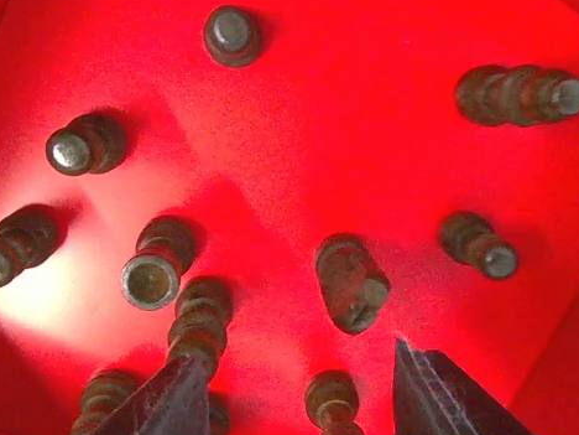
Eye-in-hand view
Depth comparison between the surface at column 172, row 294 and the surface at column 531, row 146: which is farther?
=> surface at column 531, row 146
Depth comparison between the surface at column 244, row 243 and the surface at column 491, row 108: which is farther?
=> surface at column 244, row 243
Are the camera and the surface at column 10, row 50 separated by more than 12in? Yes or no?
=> no
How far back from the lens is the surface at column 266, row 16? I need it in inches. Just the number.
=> 5.4
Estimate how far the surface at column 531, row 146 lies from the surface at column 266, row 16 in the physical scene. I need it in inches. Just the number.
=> 3.3
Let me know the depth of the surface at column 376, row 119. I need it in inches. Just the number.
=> 5.8
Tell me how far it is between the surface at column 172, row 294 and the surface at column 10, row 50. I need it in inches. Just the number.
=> 3.0
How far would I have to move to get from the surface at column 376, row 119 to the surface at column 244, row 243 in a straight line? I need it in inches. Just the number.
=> 2.0
